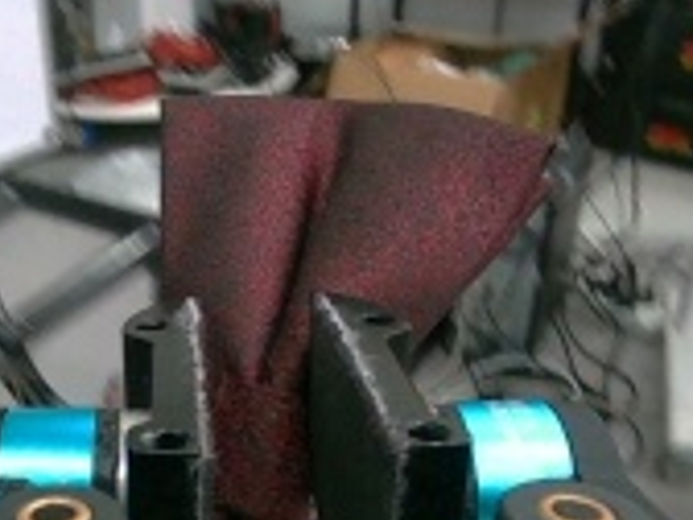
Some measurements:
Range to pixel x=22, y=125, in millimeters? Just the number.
2344

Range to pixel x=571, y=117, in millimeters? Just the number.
2708

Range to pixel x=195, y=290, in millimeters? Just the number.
123

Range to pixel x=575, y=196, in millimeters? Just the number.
1710

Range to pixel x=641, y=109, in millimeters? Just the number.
2681

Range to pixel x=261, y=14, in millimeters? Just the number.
3130

